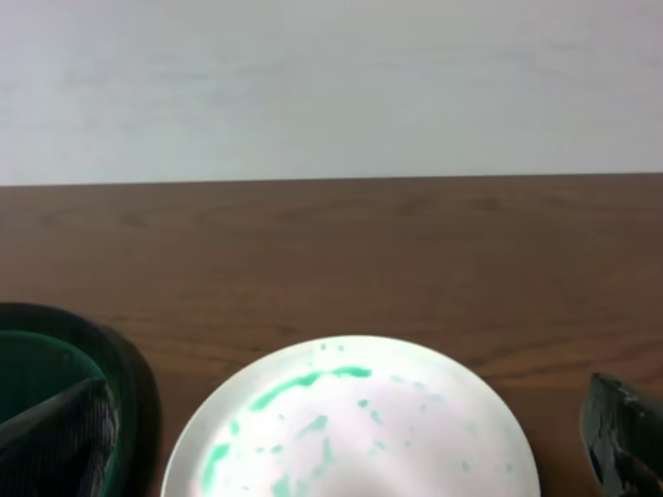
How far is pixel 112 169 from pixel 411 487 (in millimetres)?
585

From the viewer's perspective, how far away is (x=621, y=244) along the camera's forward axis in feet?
1.454

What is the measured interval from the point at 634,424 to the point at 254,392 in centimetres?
25.1

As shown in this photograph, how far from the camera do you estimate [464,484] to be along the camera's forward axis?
9.54 inches

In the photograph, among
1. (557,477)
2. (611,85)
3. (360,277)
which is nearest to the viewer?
(557,477)

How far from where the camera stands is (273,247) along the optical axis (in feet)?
1.593

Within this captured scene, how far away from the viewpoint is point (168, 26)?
55.4 centimetres

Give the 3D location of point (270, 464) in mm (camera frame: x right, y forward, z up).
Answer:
(-34, 262, -119)

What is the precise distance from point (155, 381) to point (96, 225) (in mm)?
294

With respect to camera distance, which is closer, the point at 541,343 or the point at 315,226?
the point at 541,343

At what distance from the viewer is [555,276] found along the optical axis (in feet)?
1.338

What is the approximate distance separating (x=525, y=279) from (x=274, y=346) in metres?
0.222

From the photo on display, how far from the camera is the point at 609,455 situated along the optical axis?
0.086m

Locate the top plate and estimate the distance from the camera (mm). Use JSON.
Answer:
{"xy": [351, 430], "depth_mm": 277}

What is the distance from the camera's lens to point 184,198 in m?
0.601

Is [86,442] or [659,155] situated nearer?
[86,442]

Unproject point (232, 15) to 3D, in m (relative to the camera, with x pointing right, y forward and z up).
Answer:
(-0.113, 0.540, 0.268)

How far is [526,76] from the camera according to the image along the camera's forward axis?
53.6cm
